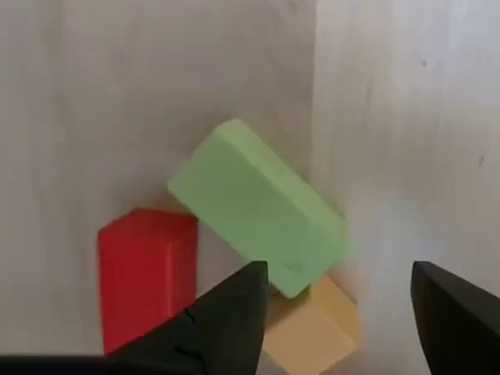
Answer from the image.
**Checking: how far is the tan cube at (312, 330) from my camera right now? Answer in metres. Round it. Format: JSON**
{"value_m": 0.14}

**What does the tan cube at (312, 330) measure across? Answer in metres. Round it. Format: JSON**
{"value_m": 0.04}

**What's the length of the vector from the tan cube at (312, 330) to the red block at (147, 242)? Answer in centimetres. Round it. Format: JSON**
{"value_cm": 7}

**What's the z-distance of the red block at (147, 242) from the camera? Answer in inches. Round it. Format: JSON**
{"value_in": 6}

